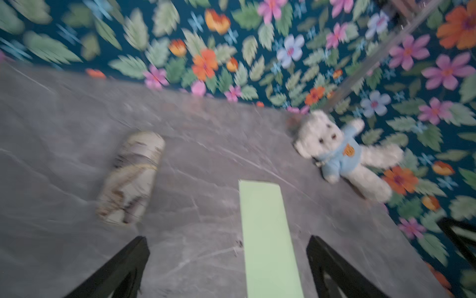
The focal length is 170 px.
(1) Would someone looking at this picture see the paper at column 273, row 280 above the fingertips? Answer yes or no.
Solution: No.
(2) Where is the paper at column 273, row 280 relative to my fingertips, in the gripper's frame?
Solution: 7.3 cm to the right / 22.5 cm down / 9.5 cm forward.
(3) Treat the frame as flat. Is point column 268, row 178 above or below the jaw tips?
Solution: Above.
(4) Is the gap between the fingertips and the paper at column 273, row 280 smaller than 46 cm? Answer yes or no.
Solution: Yes.
